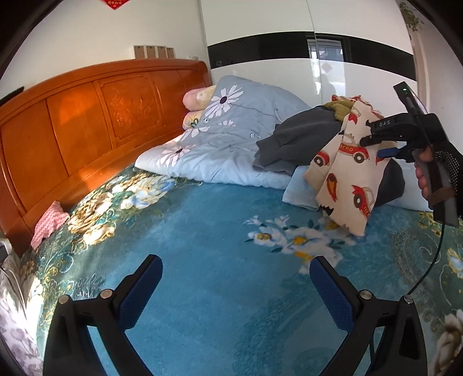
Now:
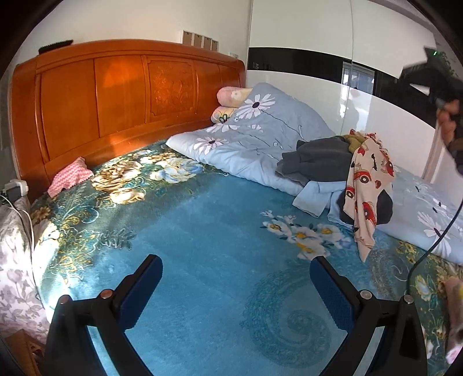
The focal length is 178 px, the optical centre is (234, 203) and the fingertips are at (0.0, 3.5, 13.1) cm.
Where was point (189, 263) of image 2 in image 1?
[160, 308]
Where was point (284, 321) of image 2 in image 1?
[289, 369]
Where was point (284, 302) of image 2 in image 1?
[287, 343]
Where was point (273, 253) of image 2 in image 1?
[265, 275]
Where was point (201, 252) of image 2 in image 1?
[174, 291]
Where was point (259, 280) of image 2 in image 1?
[249, 319]
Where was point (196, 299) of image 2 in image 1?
[174, 353]
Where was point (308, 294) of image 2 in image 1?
[318, 325]
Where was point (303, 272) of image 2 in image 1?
[310, 294]
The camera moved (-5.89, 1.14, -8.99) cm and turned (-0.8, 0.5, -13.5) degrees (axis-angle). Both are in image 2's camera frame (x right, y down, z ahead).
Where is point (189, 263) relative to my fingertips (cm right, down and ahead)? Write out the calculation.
In image 1: (160, 308)
Lens distortion: too large to triangulate
Depth by eye ≈ 29.6 cm
Right of the camera ≈ -8.1 cm
Down from the camera ≈ 10.7 cm
Offset = (right, down, depth) − fingertips = (-8.1, 10.7, 29.6) − (0.0, 3.5, 13.1) = (-8.1, 7.2, 16.5) cm
Between the fingers? no
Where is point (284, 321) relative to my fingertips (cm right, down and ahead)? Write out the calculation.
In image 1: (289, 369)
Lens distortion: too large to triangulate
Depth by eye ≈ 21.6 cm
Right of the camera ≈ 7.4 cm
Down from the camera ≈ 17.6 cm
Offset = (right, down, depth) − fingertips = (7.4, 17.6, 21.6) − (0.0, 3.5, 13.1) = (7.4, 14.1, 8.5) cm
Between the fingers? no
